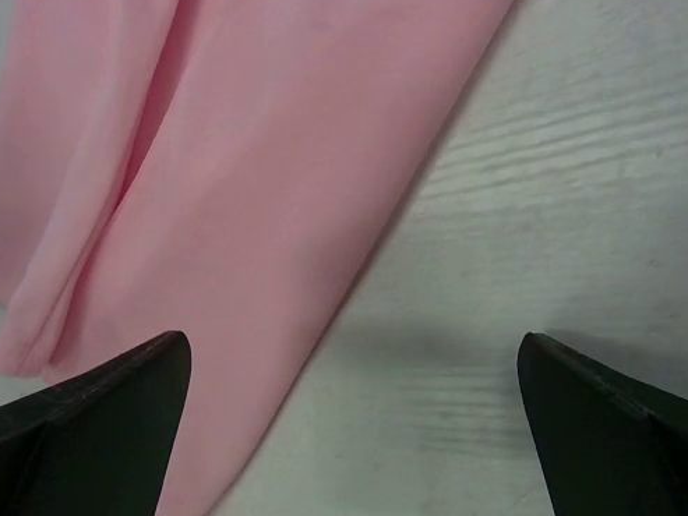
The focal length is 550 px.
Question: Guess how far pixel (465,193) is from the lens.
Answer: Somewhere near 0.165 metres.

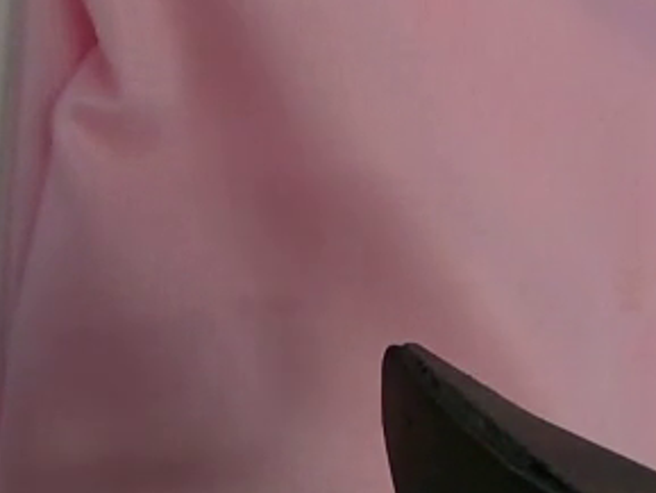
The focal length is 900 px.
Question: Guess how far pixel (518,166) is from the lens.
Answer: Somewhere near 0.220 metres.

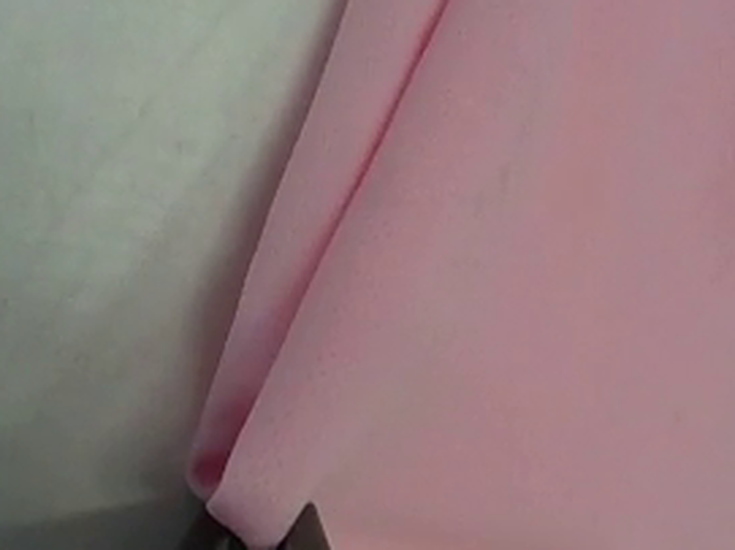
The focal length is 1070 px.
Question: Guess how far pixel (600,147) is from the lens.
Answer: Somewhere near 0.197 metres.

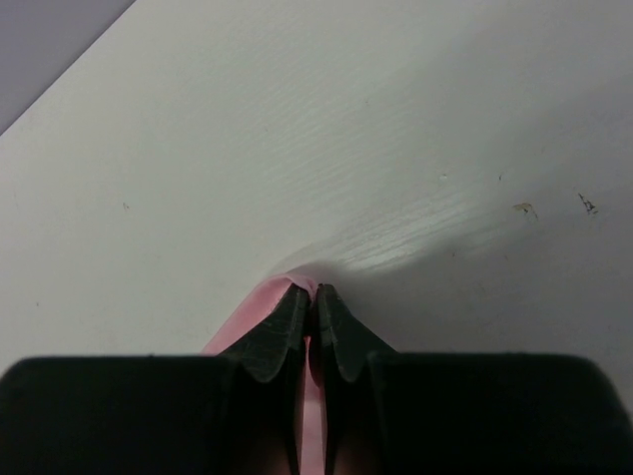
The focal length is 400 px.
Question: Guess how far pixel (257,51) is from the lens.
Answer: Somewhere near 0.161 metres.

